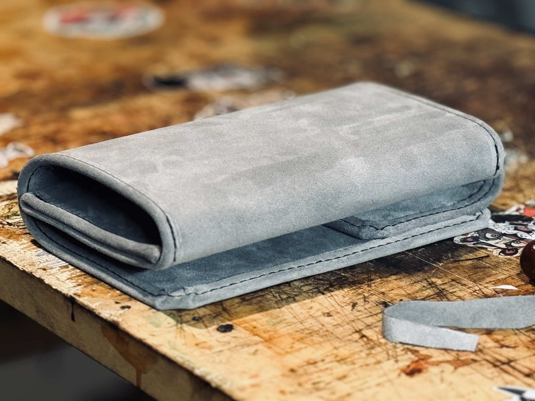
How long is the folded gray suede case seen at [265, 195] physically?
Around 200 millimeters, longest side.
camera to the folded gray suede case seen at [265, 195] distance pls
I'd say 461 millimeters.
